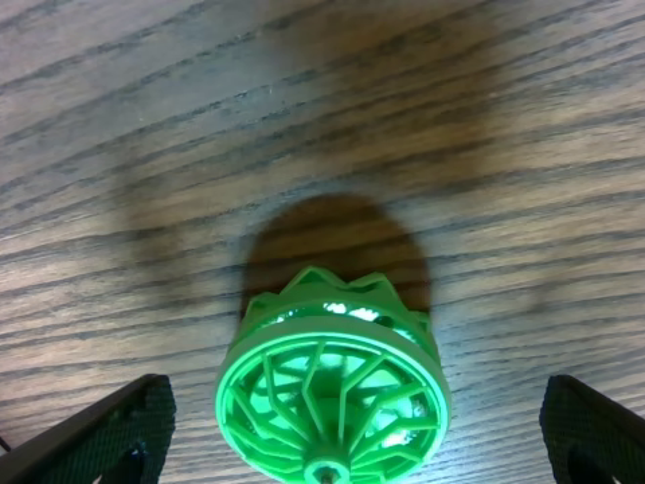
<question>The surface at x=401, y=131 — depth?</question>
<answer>8.8 cm</answer>
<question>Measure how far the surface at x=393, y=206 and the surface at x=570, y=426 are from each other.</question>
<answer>5.6 cm</answer>
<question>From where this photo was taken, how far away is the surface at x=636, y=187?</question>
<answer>8.9 cm</answer>
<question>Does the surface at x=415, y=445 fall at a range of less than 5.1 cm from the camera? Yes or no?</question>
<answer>no</answer>
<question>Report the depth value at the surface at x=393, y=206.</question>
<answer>9.5 cm</answer>
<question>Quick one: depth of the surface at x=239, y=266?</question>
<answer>10.5 cm</answer>
